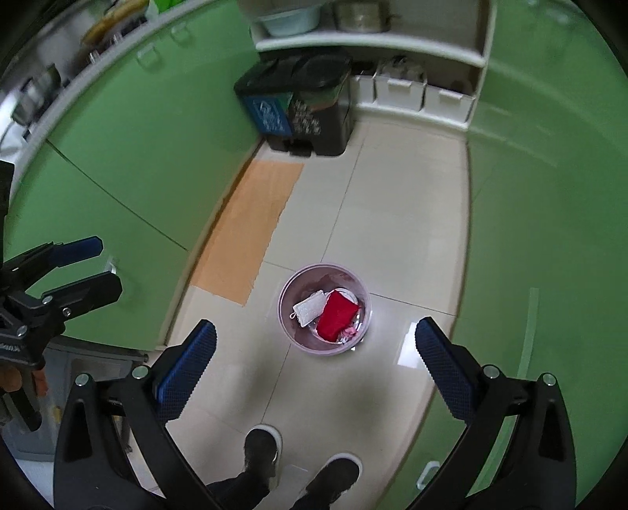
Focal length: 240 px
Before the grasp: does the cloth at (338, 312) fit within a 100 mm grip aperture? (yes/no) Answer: yes
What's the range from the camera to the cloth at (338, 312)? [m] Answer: approx. 0.620 m
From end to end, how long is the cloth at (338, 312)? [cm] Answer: approx. 12.3 cm
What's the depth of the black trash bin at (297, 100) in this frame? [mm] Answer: approx. 689 mm
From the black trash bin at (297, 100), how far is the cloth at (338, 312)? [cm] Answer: approx. 68.2 cm
